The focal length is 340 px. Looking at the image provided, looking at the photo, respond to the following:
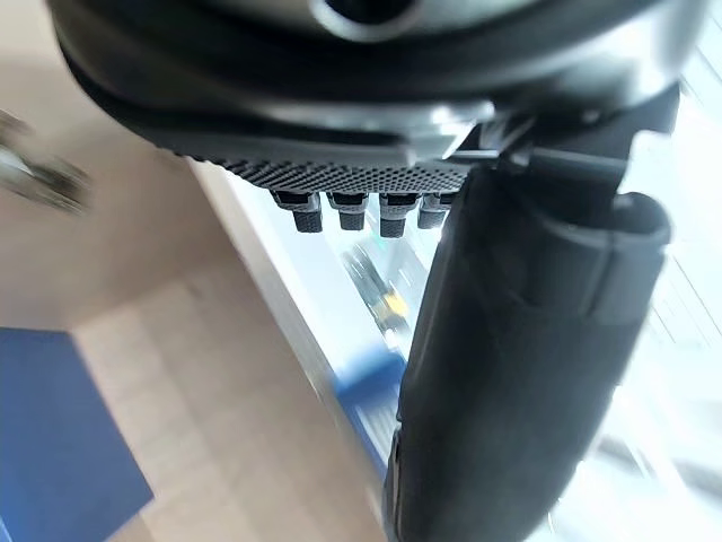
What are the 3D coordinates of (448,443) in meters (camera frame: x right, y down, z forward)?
(0.013, 0.029, 0.062)

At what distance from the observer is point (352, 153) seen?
5.1 cm

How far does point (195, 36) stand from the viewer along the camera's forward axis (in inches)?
1.51

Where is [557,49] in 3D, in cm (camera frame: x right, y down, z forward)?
(2.0, -2.7, 3.7)

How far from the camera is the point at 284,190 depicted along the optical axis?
10.1 centimetres

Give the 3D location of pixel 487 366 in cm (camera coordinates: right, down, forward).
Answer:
(1.8, 1.3, 5.5)

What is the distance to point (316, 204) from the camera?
0.138 m

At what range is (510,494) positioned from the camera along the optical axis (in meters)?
0.059

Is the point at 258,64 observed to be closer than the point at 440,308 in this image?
Yes

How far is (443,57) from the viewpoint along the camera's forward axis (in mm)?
39

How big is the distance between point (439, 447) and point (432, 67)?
61mm

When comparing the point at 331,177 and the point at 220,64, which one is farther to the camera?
the point at 331,177

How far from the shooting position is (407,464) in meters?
0.071

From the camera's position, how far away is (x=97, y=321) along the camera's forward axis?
464 mm

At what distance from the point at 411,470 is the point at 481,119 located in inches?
2.60

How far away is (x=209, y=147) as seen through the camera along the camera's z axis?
0.053 metres

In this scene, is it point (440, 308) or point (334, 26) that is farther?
point (440, 308)

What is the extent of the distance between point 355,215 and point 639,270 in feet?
0.367

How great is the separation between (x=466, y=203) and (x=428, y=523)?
64mm

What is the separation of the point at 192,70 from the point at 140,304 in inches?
21.28
